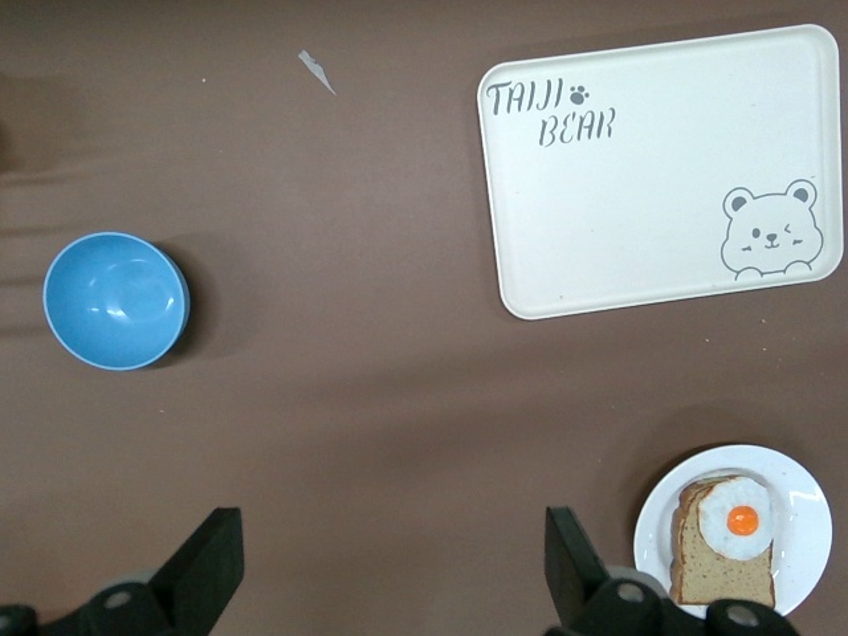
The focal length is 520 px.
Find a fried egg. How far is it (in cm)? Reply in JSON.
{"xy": [734, 516], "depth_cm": 56.1}
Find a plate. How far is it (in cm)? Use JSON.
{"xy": [657, 172], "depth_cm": 54.8}
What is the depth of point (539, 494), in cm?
58.8
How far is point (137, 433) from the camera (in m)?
0.57
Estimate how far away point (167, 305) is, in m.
0.54
